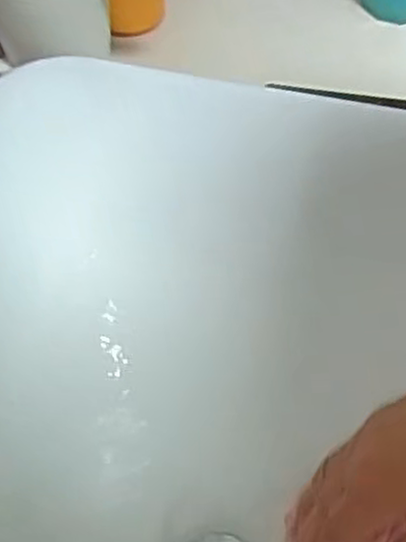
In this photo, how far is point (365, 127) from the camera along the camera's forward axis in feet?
1.655

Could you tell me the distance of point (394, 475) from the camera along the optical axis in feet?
1.204

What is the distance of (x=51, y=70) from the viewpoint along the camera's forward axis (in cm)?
50.8

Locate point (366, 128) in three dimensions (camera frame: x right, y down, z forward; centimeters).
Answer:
(10.9, -9.3, 50.3)

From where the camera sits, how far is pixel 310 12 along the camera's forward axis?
656 millimetres

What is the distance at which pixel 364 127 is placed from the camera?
0.504 meters

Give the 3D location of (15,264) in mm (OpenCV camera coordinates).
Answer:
(-129, -2, 543)

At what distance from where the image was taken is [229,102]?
513mm

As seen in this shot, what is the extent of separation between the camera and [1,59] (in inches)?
23.23

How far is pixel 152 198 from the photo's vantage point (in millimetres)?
529

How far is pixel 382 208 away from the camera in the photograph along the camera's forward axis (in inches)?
19.98
